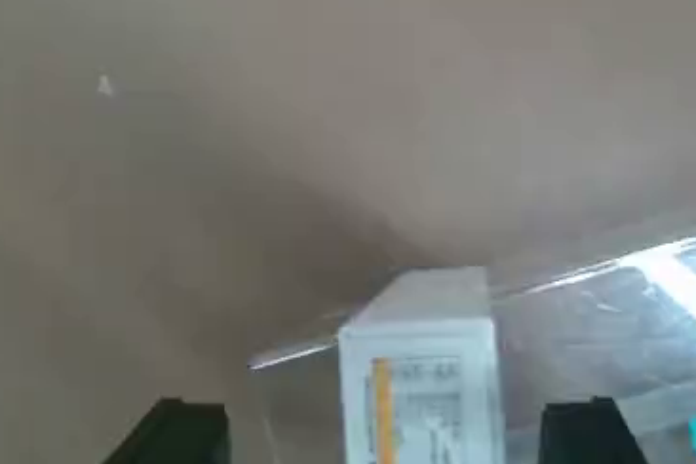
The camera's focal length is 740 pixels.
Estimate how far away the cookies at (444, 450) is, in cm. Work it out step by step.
Real size ≈ 3.6 cm
Edge pixels: (347, 457), (503, 447)
Size in the image = √((503 − 347)² + (457 − 447)²) = 156 px
Distance from the camera = focal length × real size ÷ size in the image = 740 × 3.6 ÷ 156 = 17.1 cm
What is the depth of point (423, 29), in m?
0.48
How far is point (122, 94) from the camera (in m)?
0.49
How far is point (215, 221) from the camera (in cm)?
48.1
